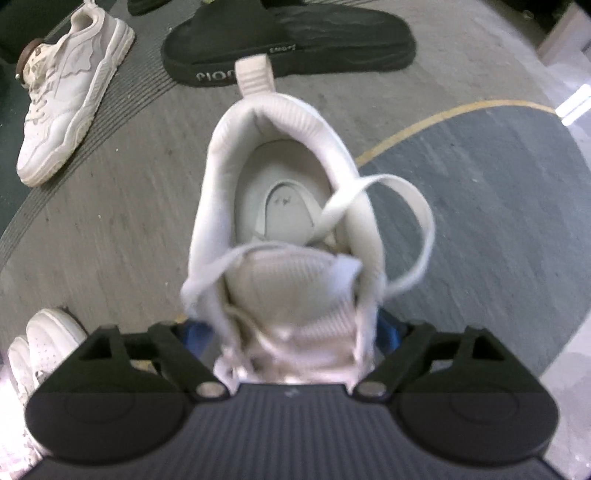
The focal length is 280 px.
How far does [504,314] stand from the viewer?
193 millimetres

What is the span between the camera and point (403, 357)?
2.89 inches

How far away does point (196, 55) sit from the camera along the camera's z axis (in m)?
0.208

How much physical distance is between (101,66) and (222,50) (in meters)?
0.207

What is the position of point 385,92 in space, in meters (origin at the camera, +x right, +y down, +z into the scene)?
(0.090, -0.151, 0.228)

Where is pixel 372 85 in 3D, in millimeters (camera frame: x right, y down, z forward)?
(78, -160, 230)

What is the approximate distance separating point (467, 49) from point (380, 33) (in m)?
0.143

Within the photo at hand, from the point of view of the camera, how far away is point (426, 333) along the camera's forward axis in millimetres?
86

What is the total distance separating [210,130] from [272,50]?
9.8cm

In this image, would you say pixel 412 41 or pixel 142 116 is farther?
pixel 142 116

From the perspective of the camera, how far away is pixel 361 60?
218 mm

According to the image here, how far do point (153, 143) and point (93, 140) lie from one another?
0.364 feet

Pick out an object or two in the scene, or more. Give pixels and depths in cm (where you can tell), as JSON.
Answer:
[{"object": "white high-top sneaker", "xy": [284, 192]}, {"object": "black slide", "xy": [295, 44], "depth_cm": 20.5}]

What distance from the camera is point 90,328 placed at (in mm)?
225

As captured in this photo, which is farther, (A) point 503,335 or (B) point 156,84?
(B) point 156,84

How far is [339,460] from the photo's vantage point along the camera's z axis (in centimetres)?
4.1

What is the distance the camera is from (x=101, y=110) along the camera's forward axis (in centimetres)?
26.2

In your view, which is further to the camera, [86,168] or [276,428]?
[86,168]
